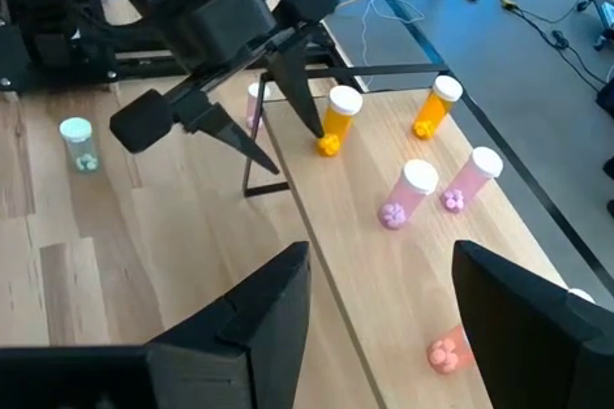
Input: Are you pointing at the white cap at pixel x=344, y=98 closely enough that the miss is under 3 cm? (yes/no)
Output: yes
Input: The gripper must shift which way to line up with the pink bottle at pixel x=480, y=171, left or right?
Output: right
Input: remaining gripper advance to the white cap at pixel x=344, y=98? Measure in centimeters.
Output: 26.0 cm
Input: Within 5 cm, is the end effector aimed at the orange medicine bottle at pixel x=446, y=94? (yes/no)
Output: no
